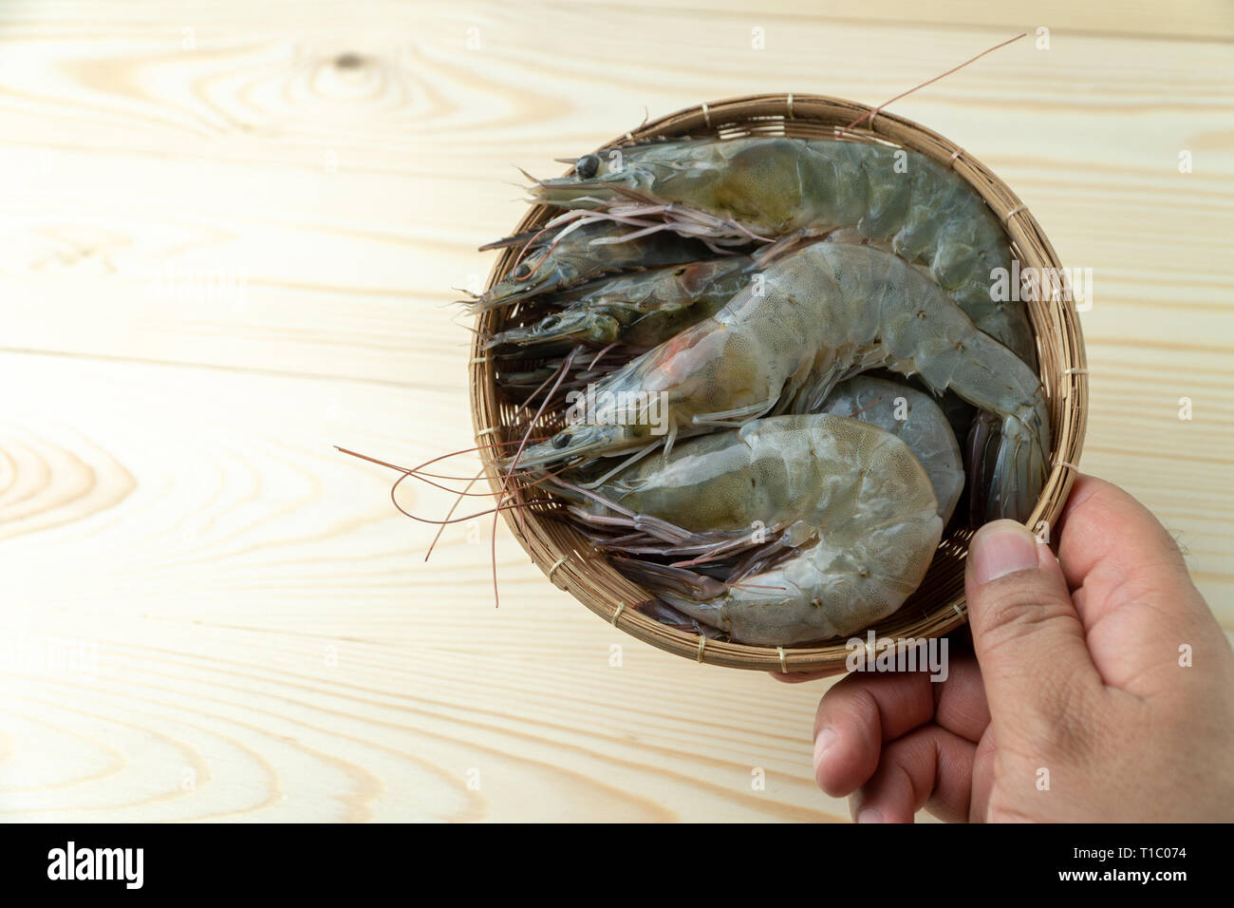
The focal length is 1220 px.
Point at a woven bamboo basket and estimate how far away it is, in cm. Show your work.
Location: (954, 549)
Edge pixels: (584, 603), (1013, 193)
Size in the image = sqrt((1013 - 584)^2 + (603 - 193)^2) = 593 px
True size ≈ 15.8 cm
Depth = focal length * true size / size in the image = 1220 * 15.8 / 593 = 32.5 cm
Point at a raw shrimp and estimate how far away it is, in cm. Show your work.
Location: (811, 357)
Edge pixels: (522, 454), (1029, 368)
Size in the image = sqrt((1029 - 522)^2 + (454 - 368)^2) = 514 px
True size ≈ 13.6 cm
Depth = focal length * true size / size in the image = 1220 * 13.6 / 514 = 32.3 cm
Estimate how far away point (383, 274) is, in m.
0.408
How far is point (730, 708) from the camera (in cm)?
37.3
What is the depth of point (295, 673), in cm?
38.2
